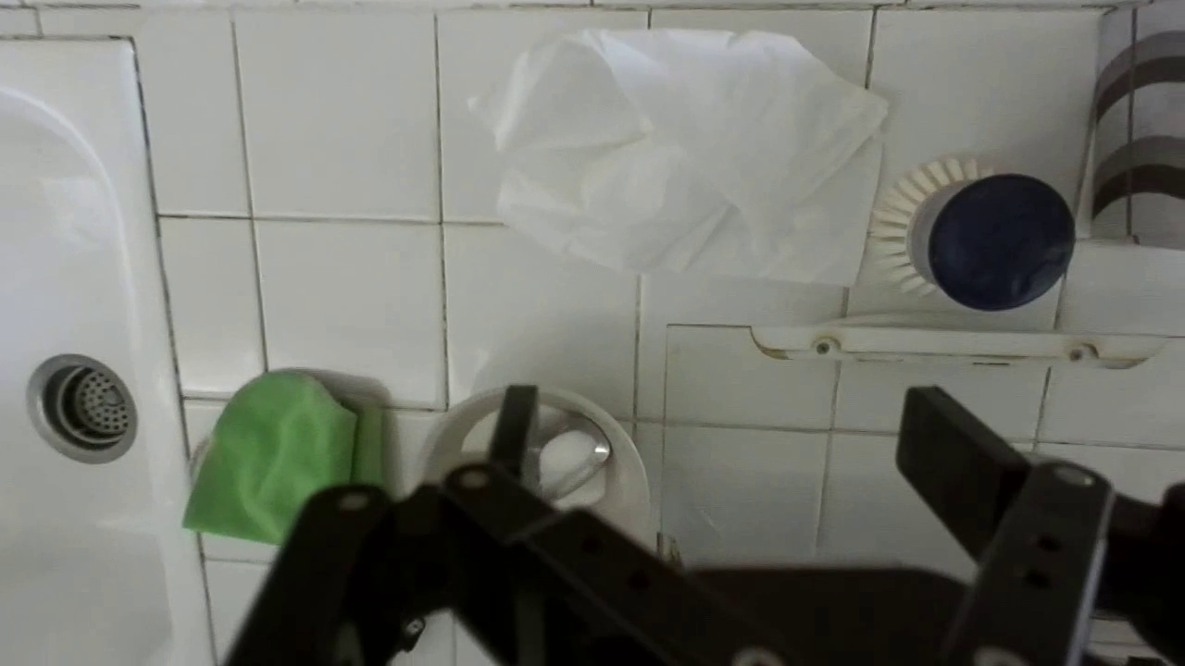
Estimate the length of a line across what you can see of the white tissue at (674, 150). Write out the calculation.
True size: about 19.7 cm
Opposite edges: (495, 139), (878, 163)
Apparent size = sqrt((878 - 495)^2 + (163 - 139)^2) = 384 px
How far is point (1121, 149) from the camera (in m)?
0.322
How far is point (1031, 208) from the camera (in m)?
0.287
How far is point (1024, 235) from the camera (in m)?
0.289
